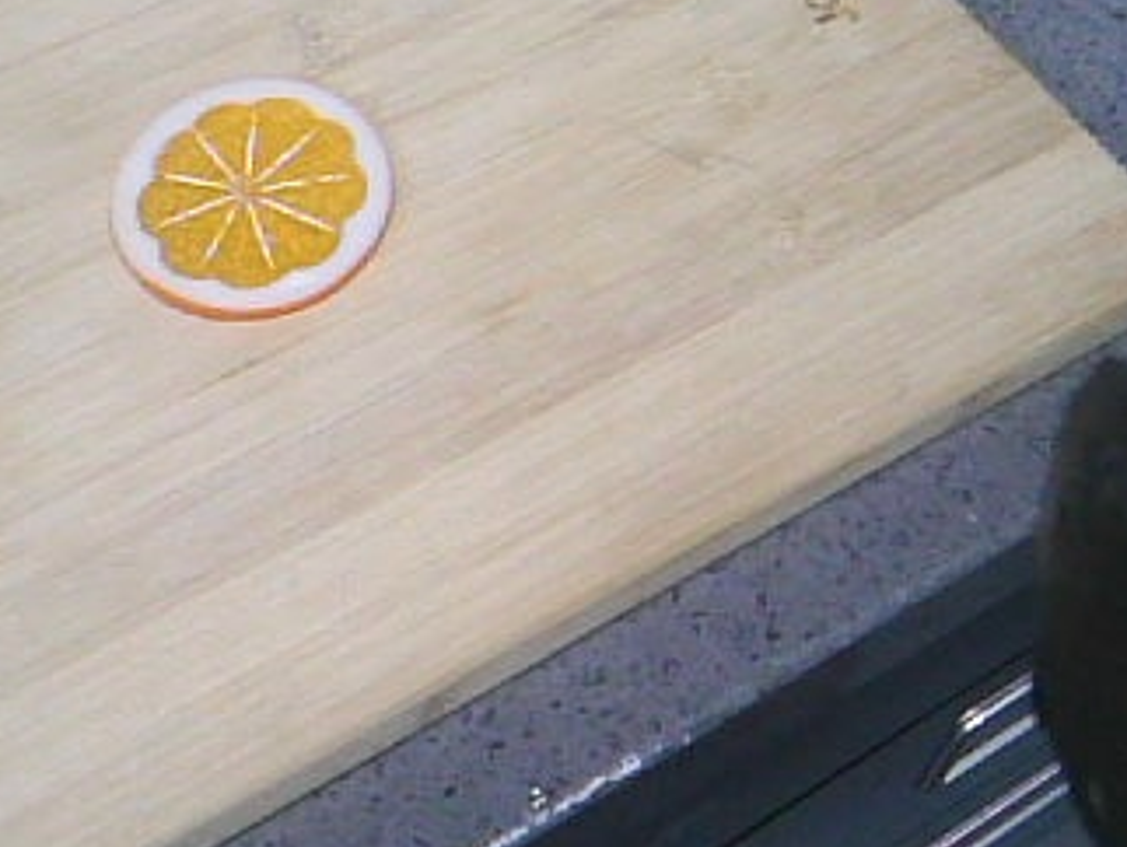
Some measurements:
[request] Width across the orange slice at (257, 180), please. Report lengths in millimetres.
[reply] It measures about 56 mm.
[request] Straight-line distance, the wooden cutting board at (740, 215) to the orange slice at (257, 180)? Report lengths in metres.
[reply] ~0.099 m
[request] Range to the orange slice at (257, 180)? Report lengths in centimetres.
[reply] Looks like 35.2 cm.
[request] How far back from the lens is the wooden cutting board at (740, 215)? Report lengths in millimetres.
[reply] I'd say 348 mm.
